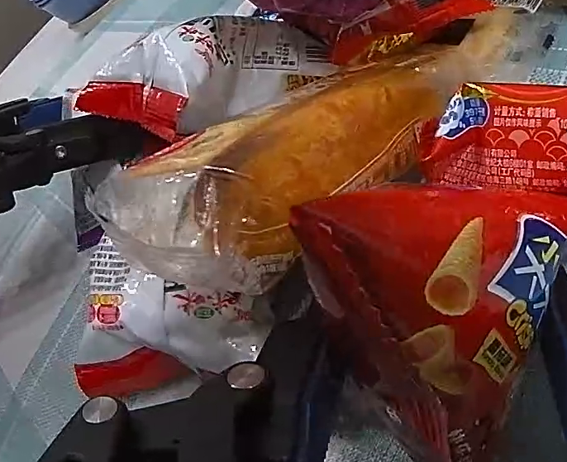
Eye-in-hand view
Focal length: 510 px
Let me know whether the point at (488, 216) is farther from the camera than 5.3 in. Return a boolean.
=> false
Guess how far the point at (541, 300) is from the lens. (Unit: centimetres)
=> 8.5 cm
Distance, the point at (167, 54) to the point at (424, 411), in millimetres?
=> 123 mm
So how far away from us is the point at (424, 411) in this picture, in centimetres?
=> 8.6 cm
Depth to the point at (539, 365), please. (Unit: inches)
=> 4.5 in
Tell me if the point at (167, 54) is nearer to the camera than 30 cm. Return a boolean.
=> true
